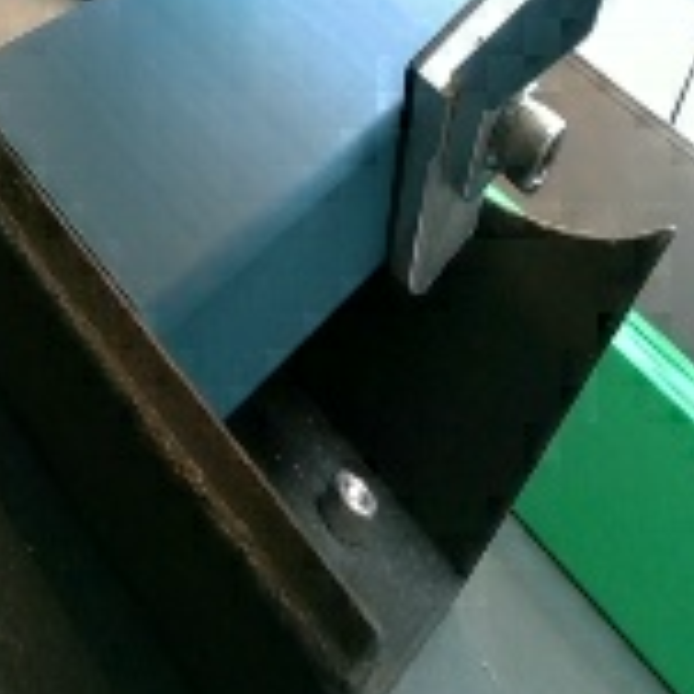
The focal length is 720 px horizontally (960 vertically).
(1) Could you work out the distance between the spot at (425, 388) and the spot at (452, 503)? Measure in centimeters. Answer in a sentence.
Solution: Going straight from the spot at (425, 388) to the spot at (452, 503) covers 1.9 cm.
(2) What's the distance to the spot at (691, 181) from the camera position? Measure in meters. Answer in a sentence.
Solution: In camera coordinates, the spot at (691, 181) has a depth of 0.536 m.
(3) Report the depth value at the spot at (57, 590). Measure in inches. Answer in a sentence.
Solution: The estimated depth of the spot at (57, 590) from the camera is 3.8 in.
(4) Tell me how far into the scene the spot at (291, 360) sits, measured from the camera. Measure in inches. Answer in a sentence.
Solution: Measured from the camera, the spot at (291, 360) is 6.7 in away.
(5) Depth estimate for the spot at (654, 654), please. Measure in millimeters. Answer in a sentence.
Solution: The camera sees the spot at (654, 654) at a depth of 212 mm.
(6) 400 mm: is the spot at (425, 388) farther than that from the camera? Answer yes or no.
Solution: No.
